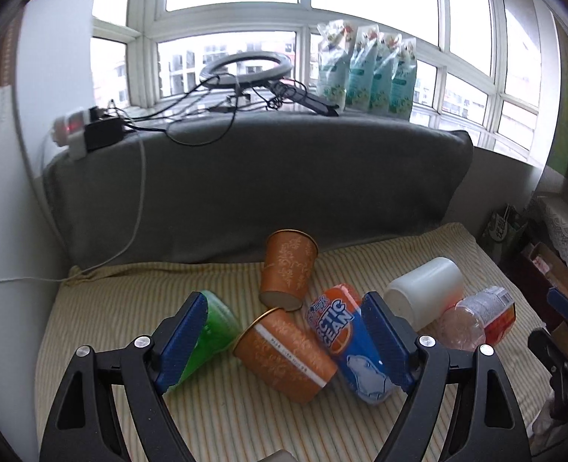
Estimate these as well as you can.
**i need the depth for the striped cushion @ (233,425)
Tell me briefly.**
Roughly 6.6in from the viewpoint.

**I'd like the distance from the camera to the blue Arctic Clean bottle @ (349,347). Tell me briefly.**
Close to 7.6in.

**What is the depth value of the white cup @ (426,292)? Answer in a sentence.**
The white cup @ (426,292) sits about 8.8in away.

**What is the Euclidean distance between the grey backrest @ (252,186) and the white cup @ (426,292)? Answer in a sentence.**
I'd say 10.7in.

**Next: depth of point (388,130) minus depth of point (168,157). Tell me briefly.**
Approximately 2.0in.

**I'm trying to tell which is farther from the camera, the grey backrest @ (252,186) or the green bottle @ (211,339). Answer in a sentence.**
My answer is the grey backrest.

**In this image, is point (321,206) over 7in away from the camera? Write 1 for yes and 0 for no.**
1

